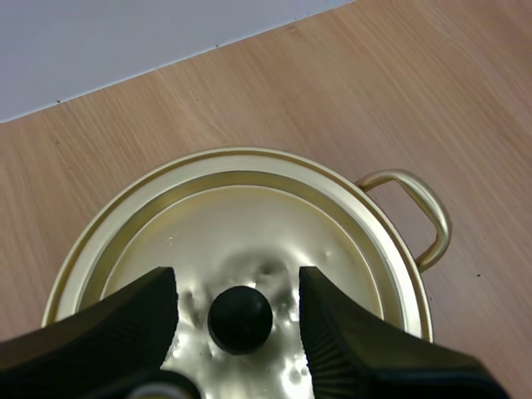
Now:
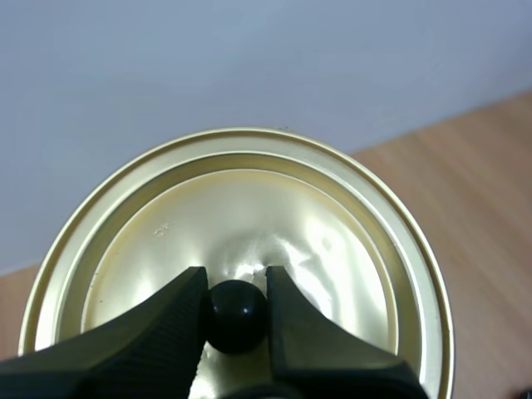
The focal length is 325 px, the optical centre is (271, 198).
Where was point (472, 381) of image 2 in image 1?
[521, 275]
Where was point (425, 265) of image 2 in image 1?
moved
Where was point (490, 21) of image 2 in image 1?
out of view
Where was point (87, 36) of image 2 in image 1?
out of view
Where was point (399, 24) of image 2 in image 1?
out of view
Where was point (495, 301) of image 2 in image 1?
out of view
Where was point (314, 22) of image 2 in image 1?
out of view
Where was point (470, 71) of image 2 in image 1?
out of view
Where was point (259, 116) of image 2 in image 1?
out of view
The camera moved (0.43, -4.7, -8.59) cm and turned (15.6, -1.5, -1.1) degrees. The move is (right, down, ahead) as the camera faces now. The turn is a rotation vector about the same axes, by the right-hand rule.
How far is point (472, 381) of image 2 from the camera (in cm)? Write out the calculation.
In image 1: (521, 275)
Lens distortion: small
With the camera's turn undone = (521, 275) rotated by (-15.6, 1.5, 1.1) degrees = (562, 387)
Parallax in x = 562 - 472 = 90 px
Pixels from centre = 562 - 271 = 291 px
Depth = (focal length × move right - pixels from centre × move ahead) / parallax = (325 × 0.43 - 291 × (-8.59)) / 90 = (139.75 - (-2499.69)) / 90 = 2639.44 / 90 = 29.3 cm
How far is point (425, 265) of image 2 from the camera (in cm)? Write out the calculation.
In image 1: it moved, so can't triangulate
Estimated depth ≈ 14.4 cm
